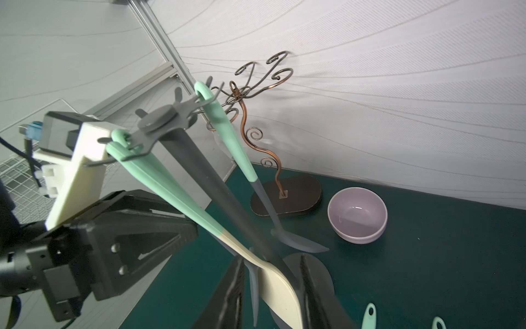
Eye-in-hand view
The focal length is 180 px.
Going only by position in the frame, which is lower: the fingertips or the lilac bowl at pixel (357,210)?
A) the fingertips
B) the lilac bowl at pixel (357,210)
A)
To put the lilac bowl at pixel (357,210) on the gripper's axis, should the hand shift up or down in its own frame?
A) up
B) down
B)
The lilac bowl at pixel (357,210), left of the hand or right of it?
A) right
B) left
A)
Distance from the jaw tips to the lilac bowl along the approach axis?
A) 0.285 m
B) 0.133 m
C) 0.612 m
A)
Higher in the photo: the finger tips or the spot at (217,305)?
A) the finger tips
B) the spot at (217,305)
A)
